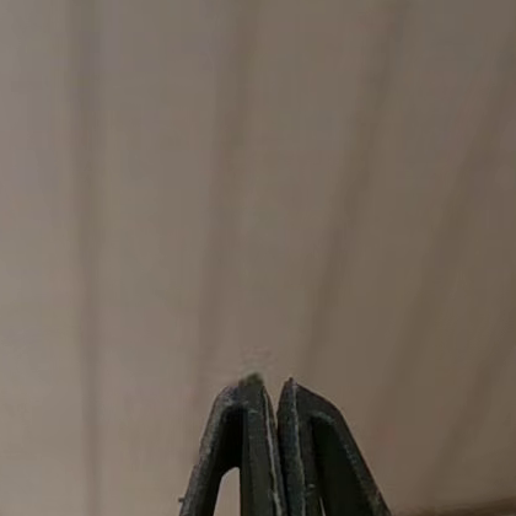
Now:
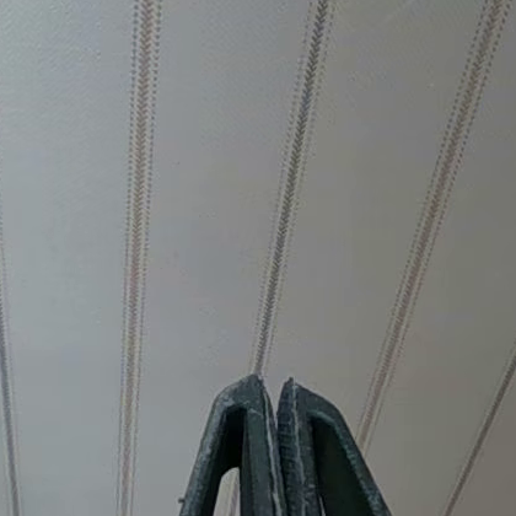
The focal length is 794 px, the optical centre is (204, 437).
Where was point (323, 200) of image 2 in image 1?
[125, 120]
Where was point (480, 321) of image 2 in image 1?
[301, 221]
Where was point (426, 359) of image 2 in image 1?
[255, 265]
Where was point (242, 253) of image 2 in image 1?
[52, 185]
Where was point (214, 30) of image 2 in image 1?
out of view
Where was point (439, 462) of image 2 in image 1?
[284, 361]
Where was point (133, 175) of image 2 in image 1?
out of view
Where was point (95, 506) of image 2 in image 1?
out of view
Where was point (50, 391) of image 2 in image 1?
out of view
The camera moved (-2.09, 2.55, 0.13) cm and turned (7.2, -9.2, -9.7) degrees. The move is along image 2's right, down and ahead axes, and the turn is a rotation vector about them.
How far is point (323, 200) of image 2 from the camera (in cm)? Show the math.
Match in image 1: (125, 120)
Lens distortion: small
With the camera's turn undone = (125, 120) rotated by (-7.2, 9.2, 9.7) degrees = (297, 232)
Disparity in y = 232 - 200 = 32 px
Pixels from centre = 232 - 437 = -205 px
Depth = (focal length * move down - pixels from centre * move ahead) / disparity = (794 * 2.55 - (-205) * 0.13) / 32 = (2024.7 - (-26.65)) / 32 = 2051.35 / 32 = 64.1 cm
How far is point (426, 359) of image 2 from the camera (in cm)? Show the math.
Match in image 1: (255, 265)
Lens distortion: small
With the camera's turn undone = (255, 265) rotated by (-7.2, 9.2, 9.7) degrees = (403, 386)
Disparity in y = 386 - 359 = 27 px
Pixels from centre = 386 - 437 = -51 px
Depth = (focal length * move down - pixels from centre * move ahead) / disparity = (794 * 2.55 - (-51) * 0.13) / 27 = (2024.7 - (-6.63)) / 27 = 2031.33 / 27 = 75.2 cm
